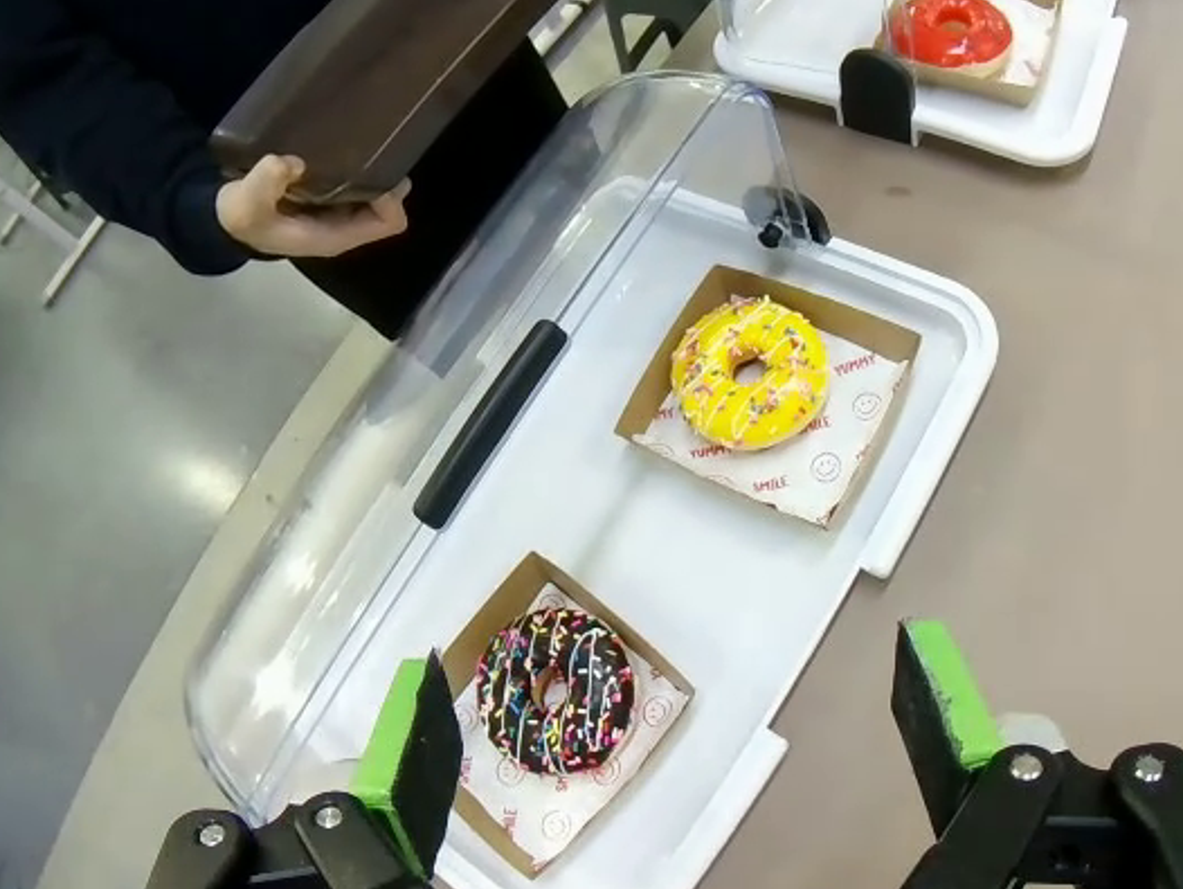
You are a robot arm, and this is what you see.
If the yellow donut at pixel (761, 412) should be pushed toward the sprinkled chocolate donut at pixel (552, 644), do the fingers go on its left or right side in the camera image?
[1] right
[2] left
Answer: 1
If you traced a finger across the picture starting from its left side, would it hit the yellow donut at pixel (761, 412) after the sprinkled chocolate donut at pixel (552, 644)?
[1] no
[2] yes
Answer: 2
